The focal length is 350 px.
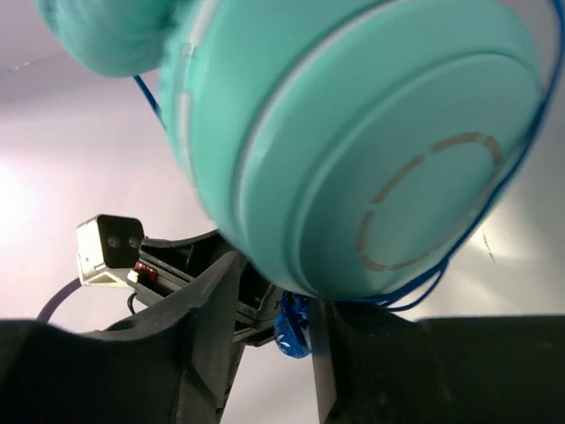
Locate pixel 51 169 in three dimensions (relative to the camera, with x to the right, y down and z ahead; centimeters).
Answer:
(-49.4, -9.6, 73.3)

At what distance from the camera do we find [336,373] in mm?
64

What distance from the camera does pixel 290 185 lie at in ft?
0.21

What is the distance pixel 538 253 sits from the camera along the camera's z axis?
0.403ft

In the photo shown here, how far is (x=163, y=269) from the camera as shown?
0.22 m

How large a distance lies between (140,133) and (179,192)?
0.15m

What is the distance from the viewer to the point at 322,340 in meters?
0.09

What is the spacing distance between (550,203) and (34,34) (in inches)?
33.57

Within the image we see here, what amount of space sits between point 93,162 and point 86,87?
162 millimetres

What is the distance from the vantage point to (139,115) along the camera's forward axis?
0.72 m

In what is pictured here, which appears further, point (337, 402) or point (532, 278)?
point (532, 278)

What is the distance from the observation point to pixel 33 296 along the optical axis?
725 mm

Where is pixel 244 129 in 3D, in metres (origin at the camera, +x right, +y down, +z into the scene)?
(-0.007, -0.015, 0.061)

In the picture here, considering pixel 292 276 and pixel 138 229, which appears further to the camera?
pixel 138 229

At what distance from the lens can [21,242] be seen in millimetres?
732

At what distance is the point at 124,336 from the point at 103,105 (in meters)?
0.79
